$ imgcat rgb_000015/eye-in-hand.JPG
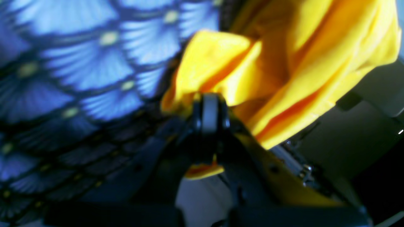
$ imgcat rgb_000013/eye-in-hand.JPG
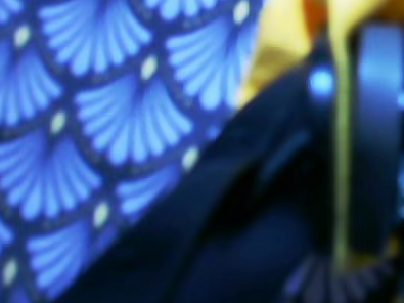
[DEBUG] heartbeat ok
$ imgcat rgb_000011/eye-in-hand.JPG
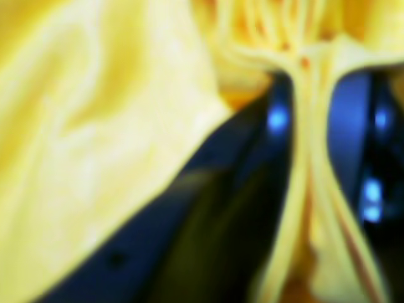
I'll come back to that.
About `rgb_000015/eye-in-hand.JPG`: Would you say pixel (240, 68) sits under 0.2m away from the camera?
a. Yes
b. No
a
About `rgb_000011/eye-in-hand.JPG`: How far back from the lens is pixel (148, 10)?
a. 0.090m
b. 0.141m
b
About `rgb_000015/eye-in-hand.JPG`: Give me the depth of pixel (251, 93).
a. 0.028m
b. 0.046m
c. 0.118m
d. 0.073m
c
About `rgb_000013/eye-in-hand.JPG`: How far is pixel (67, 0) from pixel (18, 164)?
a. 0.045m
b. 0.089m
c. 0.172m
a
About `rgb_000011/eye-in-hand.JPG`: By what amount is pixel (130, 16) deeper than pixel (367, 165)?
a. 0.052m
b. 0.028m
a
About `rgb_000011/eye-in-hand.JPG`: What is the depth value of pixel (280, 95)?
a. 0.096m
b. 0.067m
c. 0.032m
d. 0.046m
a
